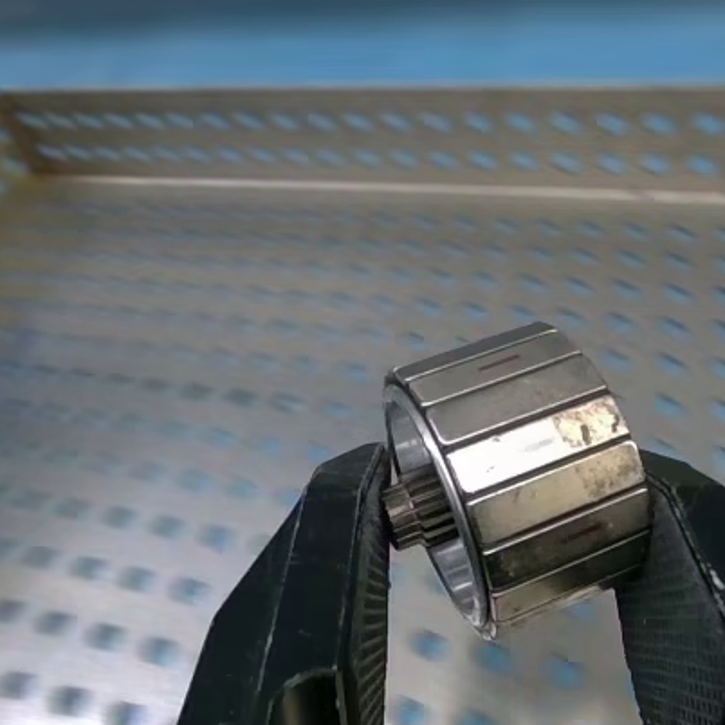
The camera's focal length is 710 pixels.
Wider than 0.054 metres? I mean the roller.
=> No
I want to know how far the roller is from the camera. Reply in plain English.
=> The estimated depth of the roller from the camera is 0.080 metres.
